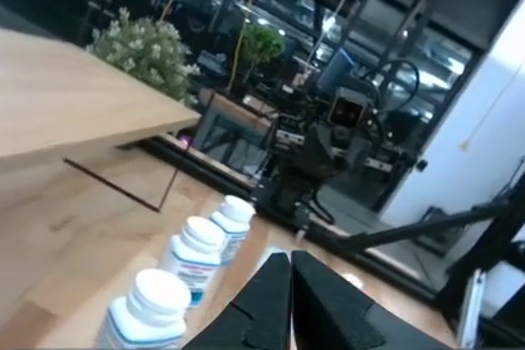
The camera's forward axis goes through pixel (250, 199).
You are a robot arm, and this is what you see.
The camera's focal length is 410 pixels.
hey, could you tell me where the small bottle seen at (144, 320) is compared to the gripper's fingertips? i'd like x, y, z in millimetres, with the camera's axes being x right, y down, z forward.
(-77, 56, 145)

